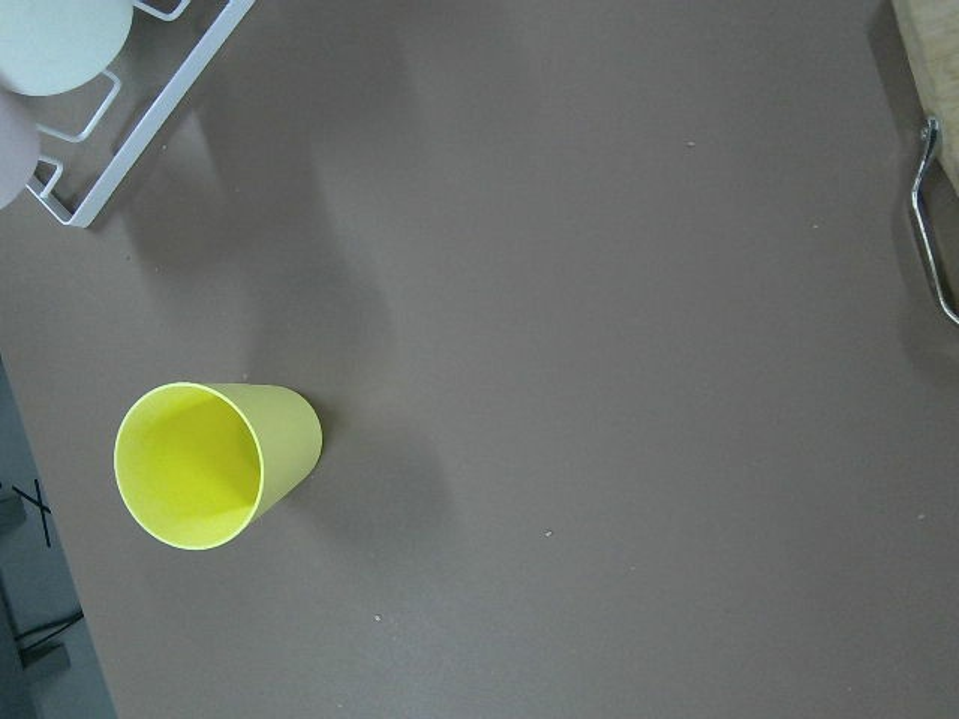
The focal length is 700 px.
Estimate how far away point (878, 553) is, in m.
0.328
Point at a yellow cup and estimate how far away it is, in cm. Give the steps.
Pixel: (209, 462)
Opposite edges: (114, 464), (313, 469)
Size in the image = √((313 − 114)² + (469 − 464)²) = 199 px
Actual size ≈ 9.7 cm
Distance = focal length × actual size / size in the image = 700 × 9.7 / 199 = 34.1 cm
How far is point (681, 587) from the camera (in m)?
0.350
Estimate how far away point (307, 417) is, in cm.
37.4
